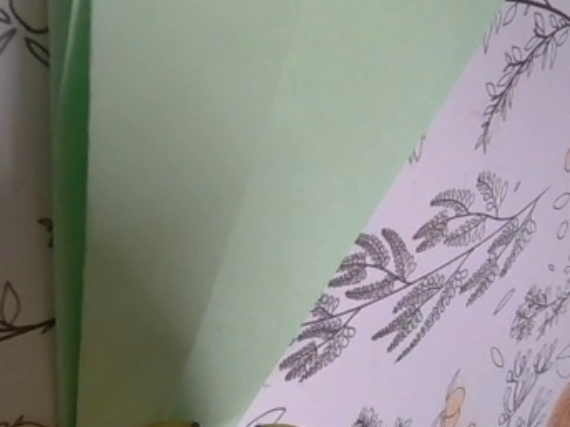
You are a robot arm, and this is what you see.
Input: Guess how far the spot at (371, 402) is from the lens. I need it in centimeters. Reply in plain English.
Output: The range from the camera to the spot at (371, 402) is 14.0 centimeters.
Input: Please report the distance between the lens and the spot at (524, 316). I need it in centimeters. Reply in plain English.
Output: Seen from the camera, the spot at (524, 316) lies at a depth of 19.3 centimeters.
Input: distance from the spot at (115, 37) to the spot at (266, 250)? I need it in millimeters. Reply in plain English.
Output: The direct distance between the spot at (115, 37) and the spot at (266, 250) works out to 42 millimeters.
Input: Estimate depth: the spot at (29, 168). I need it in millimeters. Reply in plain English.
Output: The spot at (29, 168) is at a depth of 68 millimeters.
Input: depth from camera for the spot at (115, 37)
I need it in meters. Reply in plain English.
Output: The z-distance from the camera to the spot at (115, 37) is 0.072 meters.
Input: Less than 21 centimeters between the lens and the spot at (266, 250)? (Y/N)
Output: Y
